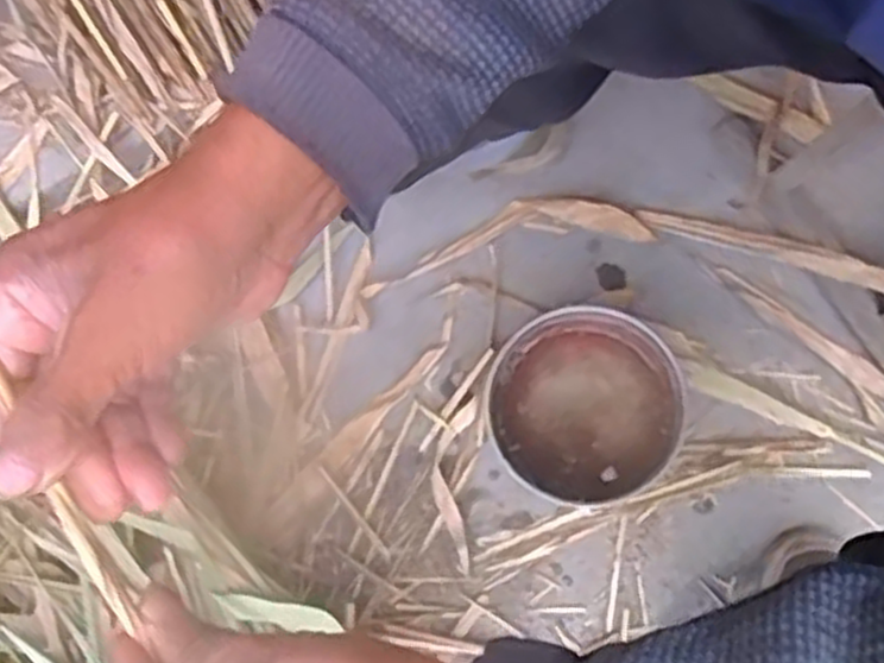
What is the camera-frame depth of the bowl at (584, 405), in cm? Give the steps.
Edge pixels: (486, 405), (683, 405)
Physical size across the view ≈ 16.8 cm
Size in the image = 683 - 486 = 197 px
Focal length ≈ 930 px
Depth = focal length × physical size / size in the image = 930 × 16.8 / 197 = 79.3 cm
